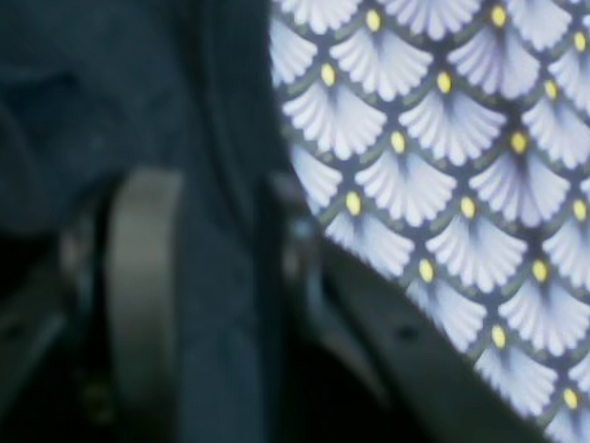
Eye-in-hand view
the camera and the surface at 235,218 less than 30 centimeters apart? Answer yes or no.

Yes.

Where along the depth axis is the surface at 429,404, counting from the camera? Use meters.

The surface at 429,404 sits about 0.072 meters away.

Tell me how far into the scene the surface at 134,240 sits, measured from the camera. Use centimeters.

Depth: 9.5 centimeters.

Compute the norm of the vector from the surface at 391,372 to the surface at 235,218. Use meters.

I'd say 0.114 meters.

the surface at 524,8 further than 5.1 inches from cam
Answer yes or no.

Yes.

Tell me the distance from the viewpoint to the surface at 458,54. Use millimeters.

I'd say 234 millimeters.

